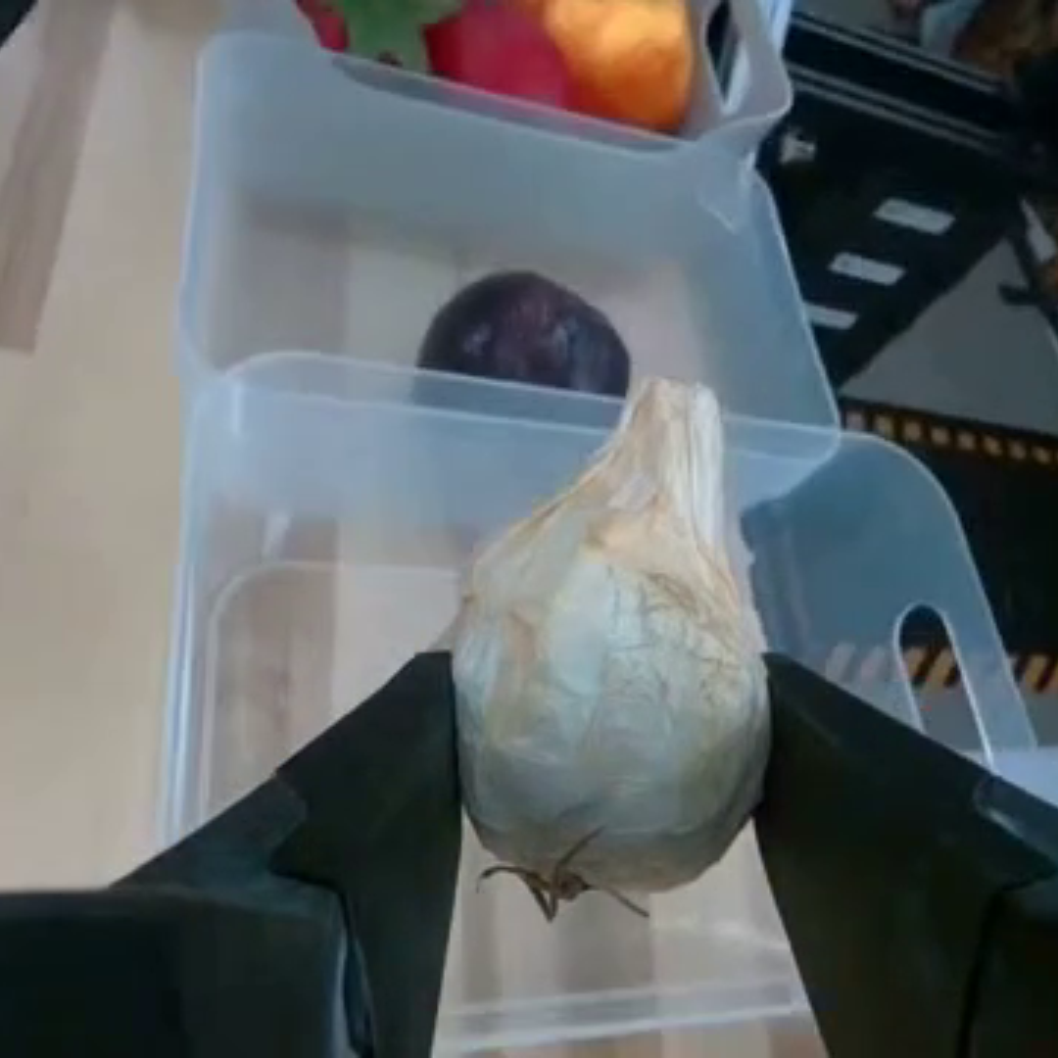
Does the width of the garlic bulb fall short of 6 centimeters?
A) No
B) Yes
B
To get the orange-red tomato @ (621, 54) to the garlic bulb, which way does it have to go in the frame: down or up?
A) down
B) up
A
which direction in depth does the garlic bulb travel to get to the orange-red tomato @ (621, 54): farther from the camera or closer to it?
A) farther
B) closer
A
